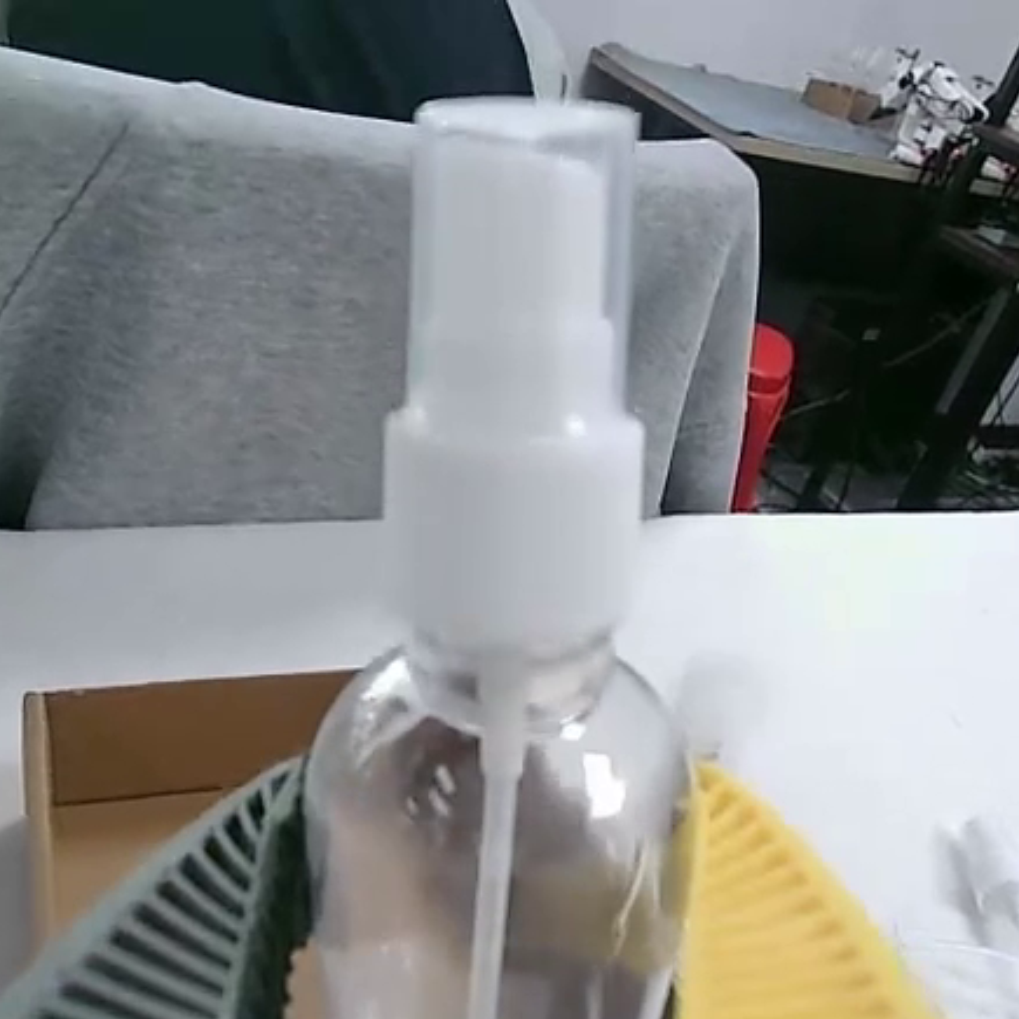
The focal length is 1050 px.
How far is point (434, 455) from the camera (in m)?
0.087
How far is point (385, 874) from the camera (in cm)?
10.0
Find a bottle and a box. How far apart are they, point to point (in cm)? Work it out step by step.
Bottle: at (502, 774), depth ≈ 9.3 cm
Box: at (835, 99), depth ≈ 190.5 cm
Gap in the image plane ≈ 109.3 cm
Depth gap = 190.5 - 9.3 = 181.2 cm
Total distance = √(gap in the image plane² + depth gap²) = √(109.3² + 181.2²) = 211.6 cm
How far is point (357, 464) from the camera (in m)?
0.495
